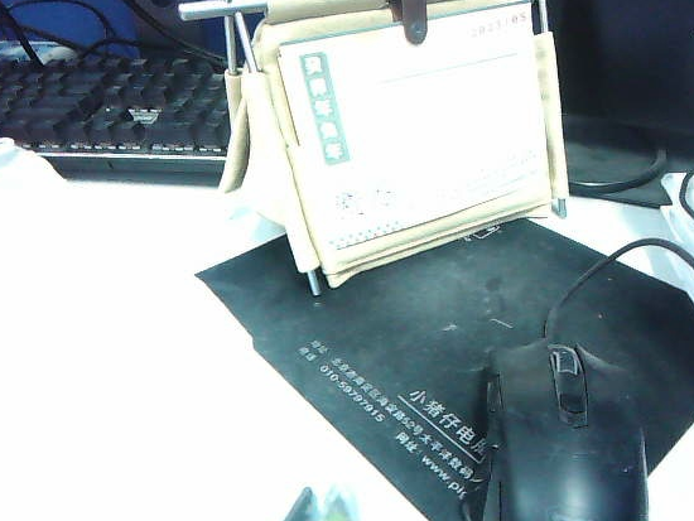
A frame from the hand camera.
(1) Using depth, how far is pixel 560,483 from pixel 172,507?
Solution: Taking depth into account, pixel 560,483 and pixel 172,507 are 0.145 metres apart.
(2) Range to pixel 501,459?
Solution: The camera is separated from pixel 501,459 by 0.200 metres.
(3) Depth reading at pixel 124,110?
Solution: The z-distance from the camera to pixel 124,110 is 0.465 metres.
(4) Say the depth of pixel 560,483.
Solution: Pixel 560,483 has a depth from the camera of 0.184 metres.
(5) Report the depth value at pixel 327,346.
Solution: From the look of it, pixel 327,346 is 0.294 metres from the camera.
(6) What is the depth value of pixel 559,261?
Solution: Looking through the camera, pixel 559,261 is about 0.346 metres away.
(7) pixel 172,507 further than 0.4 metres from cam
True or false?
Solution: false
